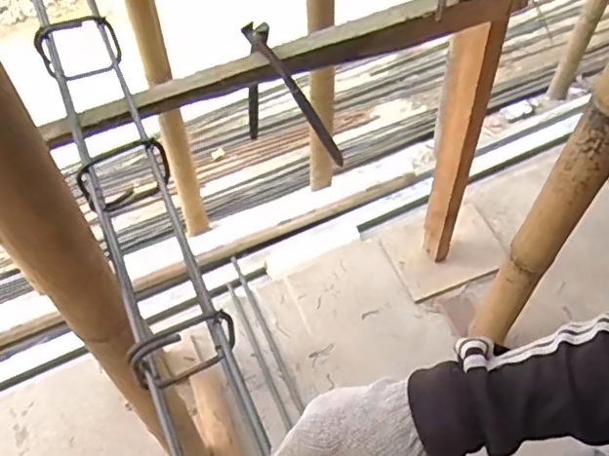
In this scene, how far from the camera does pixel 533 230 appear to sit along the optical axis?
114.5 cm

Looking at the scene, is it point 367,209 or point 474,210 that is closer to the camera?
point 474,210

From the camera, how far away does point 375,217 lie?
7.103ft

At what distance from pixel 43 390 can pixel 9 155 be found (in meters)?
1.323

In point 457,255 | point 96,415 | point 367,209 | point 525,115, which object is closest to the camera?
point 96,415

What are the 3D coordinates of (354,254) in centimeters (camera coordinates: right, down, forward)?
(15.0, 8.0, 181.2)

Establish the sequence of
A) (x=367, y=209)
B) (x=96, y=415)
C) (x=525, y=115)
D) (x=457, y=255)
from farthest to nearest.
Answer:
(x=525, y=115), (x=367, y=209), (x=457, y=255), (x=96, y=415)

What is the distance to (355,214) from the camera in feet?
7.167

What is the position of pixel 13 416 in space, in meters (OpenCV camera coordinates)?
(-0.752, 0.487, 1.563)

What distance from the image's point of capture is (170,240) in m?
2.173

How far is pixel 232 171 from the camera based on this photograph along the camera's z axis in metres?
2.521

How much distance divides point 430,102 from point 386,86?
0.217 m

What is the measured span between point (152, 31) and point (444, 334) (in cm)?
110.1

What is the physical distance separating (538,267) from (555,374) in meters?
0.926

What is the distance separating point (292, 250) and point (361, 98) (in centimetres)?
97.3

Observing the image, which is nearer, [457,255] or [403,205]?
[457,255]

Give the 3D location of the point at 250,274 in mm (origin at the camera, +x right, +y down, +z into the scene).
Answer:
(-186, 159, 2077)

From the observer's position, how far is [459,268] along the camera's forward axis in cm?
179.7

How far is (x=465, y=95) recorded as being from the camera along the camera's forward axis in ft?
4.083

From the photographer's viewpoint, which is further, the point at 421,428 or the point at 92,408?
the point at 92,408

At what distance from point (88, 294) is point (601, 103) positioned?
756 millimetres

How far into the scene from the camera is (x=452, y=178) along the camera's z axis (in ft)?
4.800

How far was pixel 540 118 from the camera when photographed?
2700mm
